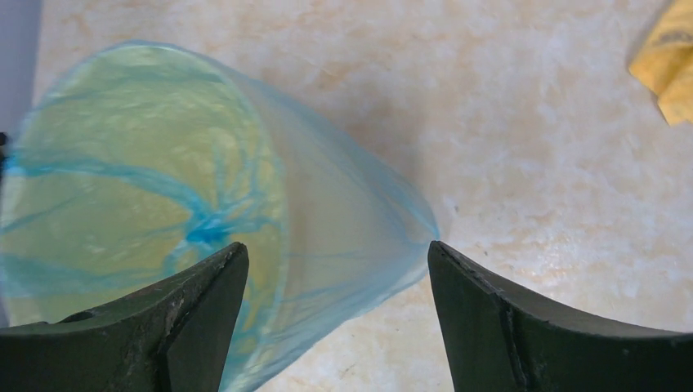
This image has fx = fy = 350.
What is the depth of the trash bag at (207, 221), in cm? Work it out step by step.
Physical size ≈ 36.9 cm
Opposite edges: (7, 159), (410, 284)
Apparent size = √((410 − 7)² + (284 − 159)²) = 422 px
Depth = focal length × physical size ÷ apparent size = 350 × 36.9 ÷ 422 = 30.6 cm
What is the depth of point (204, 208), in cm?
32.1
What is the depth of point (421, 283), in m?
0.40
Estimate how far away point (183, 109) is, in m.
0.29
